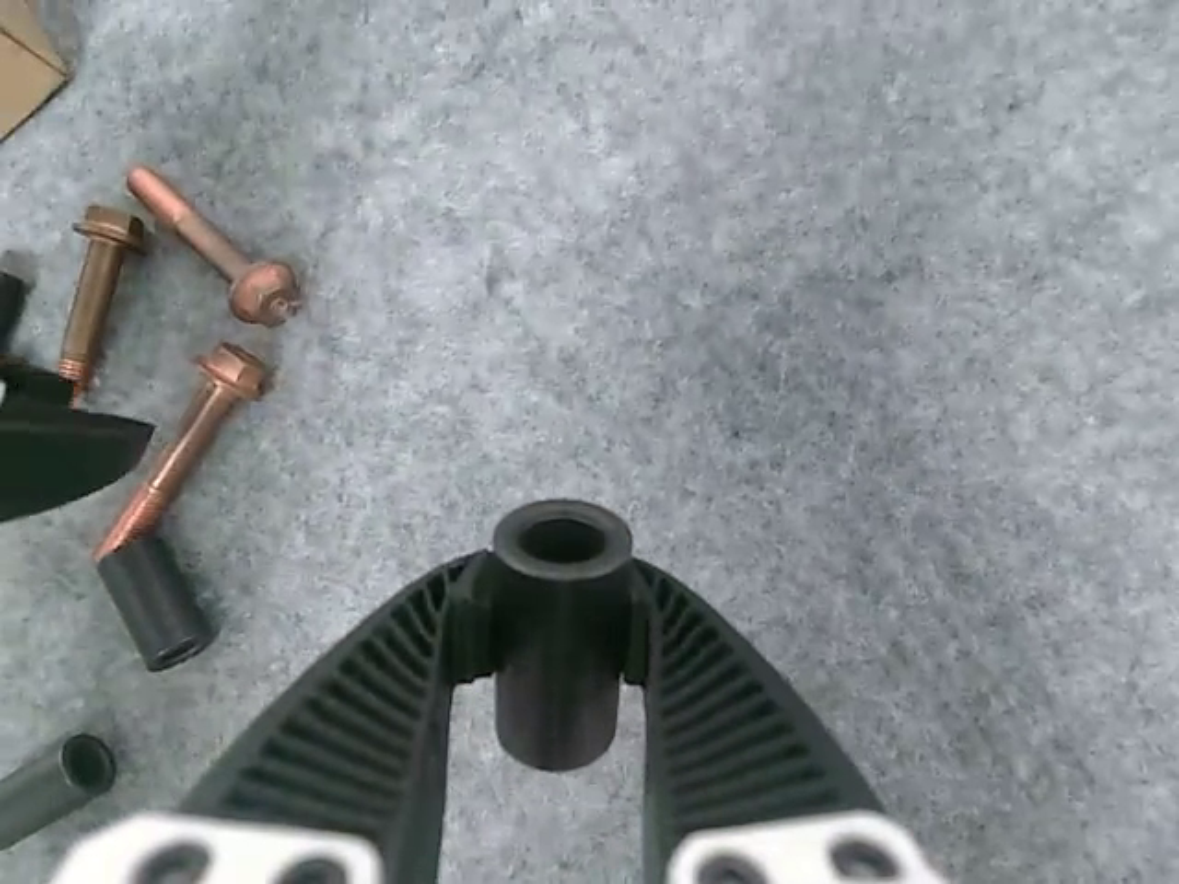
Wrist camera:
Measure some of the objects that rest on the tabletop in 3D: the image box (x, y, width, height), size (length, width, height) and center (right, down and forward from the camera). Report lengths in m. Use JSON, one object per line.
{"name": "copper bolt", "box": [127, 166, 173, 160], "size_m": [0.074, 0.019, 0.017], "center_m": [-0.116, -0.059, 0.253]}

